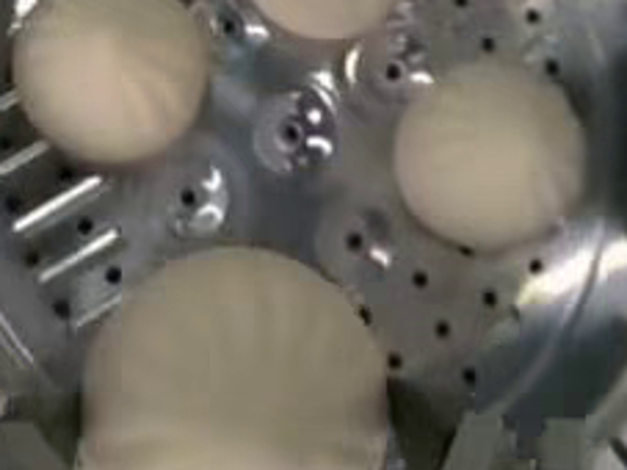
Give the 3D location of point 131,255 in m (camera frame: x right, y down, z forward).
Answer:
(-0.076, 0.008, 0.370)

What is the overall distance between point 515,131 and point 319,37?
88 millimetres

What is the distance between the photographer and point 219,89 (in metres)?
0.383

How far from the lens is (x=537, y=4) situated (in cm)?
40.7

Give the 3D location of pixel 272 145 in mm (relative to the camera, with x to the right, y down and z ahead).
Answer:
(-19, -38, 385)

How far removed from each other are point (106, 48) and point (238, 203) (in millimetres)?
89

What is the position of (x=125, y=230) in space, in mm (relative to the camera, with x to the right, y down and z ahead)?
(-78, -2, 371)

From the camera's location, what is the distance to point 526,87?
0.373 m

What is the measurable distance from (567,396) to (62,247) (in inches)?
8.08

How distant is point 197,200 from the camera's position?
0.378 m

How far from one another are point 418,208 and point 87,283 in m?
0.140

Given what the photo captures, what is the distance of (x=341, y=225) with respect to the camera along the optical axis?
0.388 metres

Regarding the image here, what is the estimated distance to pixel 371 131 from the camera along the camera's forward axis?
1.288 feet

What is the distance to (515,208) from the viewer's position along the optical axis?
36.2cm

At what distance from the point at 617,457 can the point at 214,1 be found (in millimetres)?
368

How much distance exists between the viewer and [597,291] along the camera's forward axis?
0.375m

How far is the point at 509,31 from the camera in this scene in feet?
1.330
